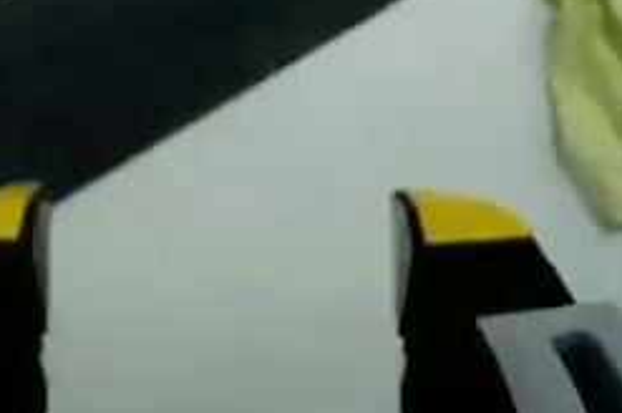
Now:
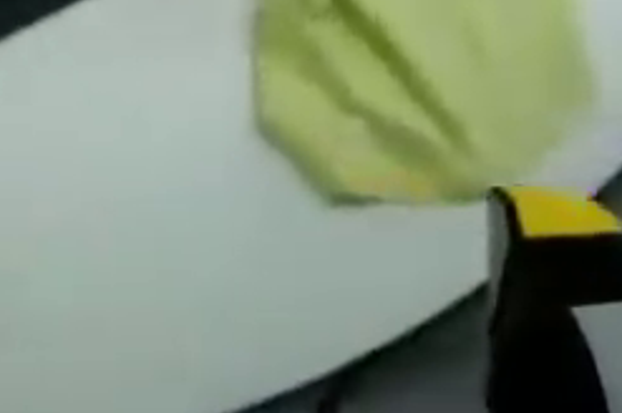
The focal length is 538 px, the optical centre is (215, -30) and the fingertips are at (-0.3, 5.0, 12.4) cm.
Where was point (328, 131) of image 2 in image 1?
[610, 158]
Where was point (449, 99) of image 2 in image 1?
out of view
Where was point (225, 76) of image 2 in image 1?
[519, 97]
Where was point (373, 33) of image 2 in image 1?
out of view
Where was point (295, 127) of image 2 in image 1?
[587, 153]
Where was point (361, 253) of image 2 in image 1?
out of view
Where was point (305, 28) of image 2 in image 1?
[595, 50]
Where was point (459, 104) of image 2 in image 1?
out of view
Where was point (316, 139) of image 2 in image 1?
[600, 166]
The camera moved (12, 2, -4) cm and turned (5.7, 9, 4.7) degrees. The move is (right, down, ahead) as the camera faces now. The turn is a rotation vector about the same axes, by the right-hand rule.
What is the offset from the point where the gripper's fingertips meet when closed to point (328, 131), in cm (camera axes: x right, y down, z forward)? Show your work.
Match in image 1: (610, 158)
Lens distortion: too large to triangulate
Estimated depth ≈ 27.5 cm
Right of the camera ≈ 6.1 cm
Down from the camera ≈ 8.7 cm
From the fingertips = (right, down, depth) − fingertips = (6.1, 8.7, 27.5) − (-0.3, 5.0, 12.4) = (6.4, 3.7, 15.1) cm
Would closing now pinch that exact spot? no
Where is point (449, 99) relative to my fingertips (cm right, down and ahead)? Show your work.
Match in image 1: out of view, so can't triangulate
Estimated depth ≈ 29.9 cm
Right of the camera ≈ 14.3 cm
Down from the camera ≈ 7.8 cm
From the fingertips = (right, down, depth) − fingertips = (14.3, 7.8, 29.9) − (-0.3, 5.0, 12.4) = (14.6, 2.8, 17.5) cm
Would closing now pinch that exact spot? no
